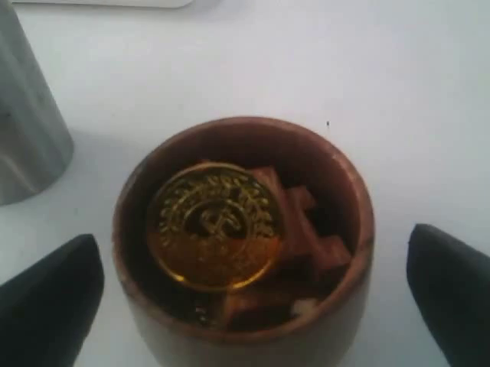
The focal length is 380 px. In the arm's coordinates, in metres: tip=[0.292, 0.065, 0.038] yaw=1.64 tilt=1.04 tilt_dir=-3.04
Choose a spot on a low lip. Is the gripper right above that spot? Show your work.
Low lip: at (361, 259)
Going straight down, the gripper lands at: (250, 315)
Offset right in the picture ≈ 0.028 m
Offset up in the picture ≈ -0.008 m (as if seen from straight overhead; perspective puts the point's pixel above the landing spot)
Picture right, in the arm's axes = (cos(yaw), sin(yaw)) = (cos(1.64), sin(1.64)) = (-0.069, 0.998)
Picture up, in the arm's axes = (-sin(yaw), cos(yaw)) = (-0.998, -0.069)
Move = offset right * picture right + offset up * picture up = 0.028 * (-0.069, 0.998) + (-0.008) * (-0.998, -0.069) = (0.006, 0.028) m
Target = tip + move = (0.292, 0.065) + (0.006, 0.028) = (0.298, 0.093) m
Length of the move = sqrt(0.006^2 + 0.028^2) = 0.029 m
Lined up (within 0.02 m)? 0.029 >= 0.02, so no
